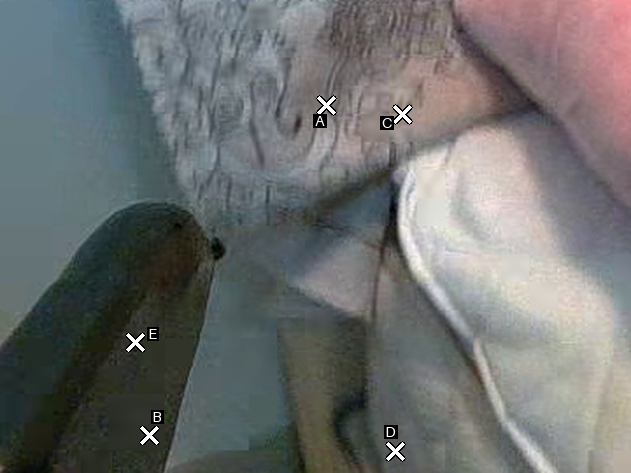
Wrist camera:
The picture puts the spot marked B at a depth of 3.3 inches.
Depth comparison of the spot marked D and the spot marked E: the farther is the spot marked D.
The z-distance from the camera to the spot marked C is 16.9 inches.
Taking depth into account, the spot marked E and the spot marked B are 0.5 inches apart.
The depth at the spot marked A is 16.4 inches.
